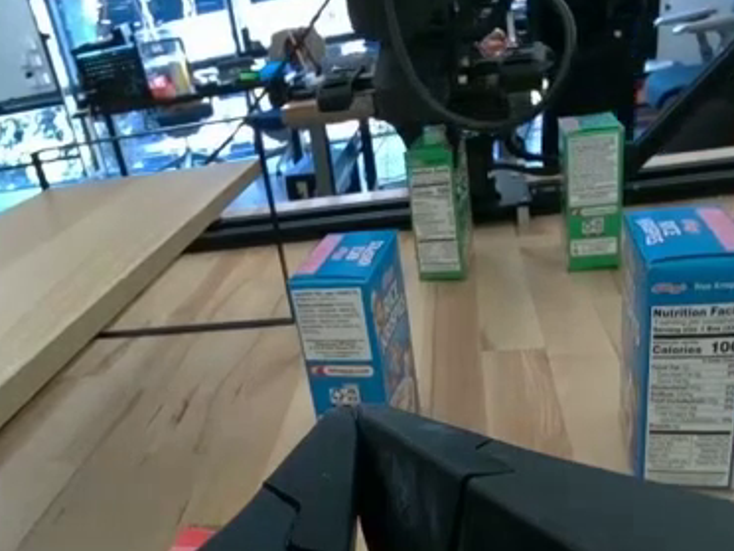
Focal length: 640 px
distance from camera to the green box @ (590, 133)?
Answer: 502 millimeters
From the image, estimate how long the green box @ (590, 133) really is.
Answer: 127 millimeters
